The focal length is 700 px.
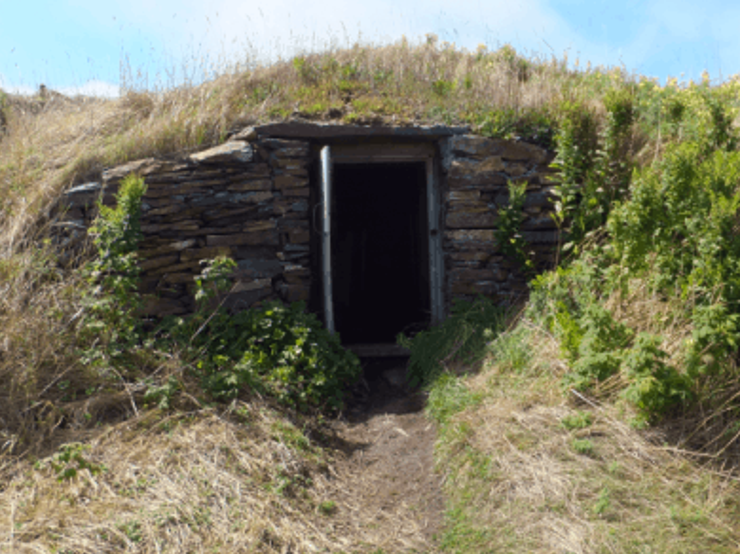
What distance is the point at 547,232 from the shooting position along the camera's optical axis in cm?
672

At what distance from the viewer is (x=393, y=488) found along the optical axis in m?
4.96

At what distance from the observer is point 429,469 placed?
16.7 feet

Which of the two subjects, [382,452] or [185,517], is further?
[382,452]

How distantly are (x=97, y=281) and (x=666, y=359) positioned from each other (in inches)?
179

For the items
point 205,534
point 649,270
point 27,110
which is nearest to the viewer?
point 205,534

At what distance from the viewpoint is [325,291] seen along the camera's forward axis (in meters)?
6.83

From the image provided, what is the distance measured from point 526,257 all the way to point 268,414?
2.84m

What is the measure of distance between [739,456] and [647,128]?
11.4 ft

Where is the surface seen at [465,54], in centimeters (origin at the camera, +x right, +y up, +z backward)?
(132, 306, -954)

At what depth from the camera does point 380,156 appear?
23.4 ft

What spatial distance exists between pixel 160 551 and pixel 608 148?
15.6ft

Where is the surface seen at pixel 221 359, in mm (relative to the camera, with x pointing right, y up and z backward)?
(-1186, -664, -5861)

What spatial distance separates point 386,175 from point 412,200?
0.97 m

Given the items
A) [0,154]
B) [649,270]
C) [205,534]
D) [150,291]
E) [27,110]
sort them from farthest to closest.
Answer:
1. [27,110]
2. [0,154]
3. [150,291]
4. [649,270]
5. [205,534]

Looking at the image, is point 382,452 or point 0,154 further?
point 0,154

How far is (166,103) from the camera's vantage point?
7.85 meters

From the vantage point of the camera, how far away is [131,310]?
5.82 meters

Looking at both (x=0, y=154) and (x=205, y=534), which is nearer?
(x=205, y=534)

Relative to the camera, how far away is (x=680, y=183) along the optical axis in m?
4.77

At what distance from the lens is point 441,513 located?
460 cm

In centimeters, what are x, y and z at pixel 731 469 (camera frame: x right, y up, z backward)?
(222, -119, -414)

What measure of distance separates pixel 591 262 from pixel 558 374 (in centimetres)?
121
